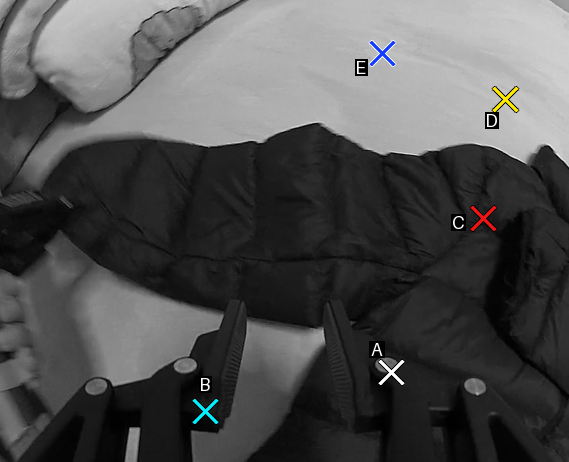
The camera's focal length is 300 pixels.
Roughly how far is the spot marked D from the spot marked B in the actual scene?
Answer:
About 54.9 cm, straight-line.
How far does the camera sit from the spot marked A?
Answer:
The depth is 7.4 cm.
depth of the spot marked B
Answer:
Somewhere near 6.7 cm.
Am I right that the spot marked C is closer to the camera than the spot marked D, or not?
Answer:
yes
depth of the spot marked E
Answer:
The depth is 42.8 cm.
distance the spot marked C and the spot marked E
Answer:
I'd say 33.4 cm.
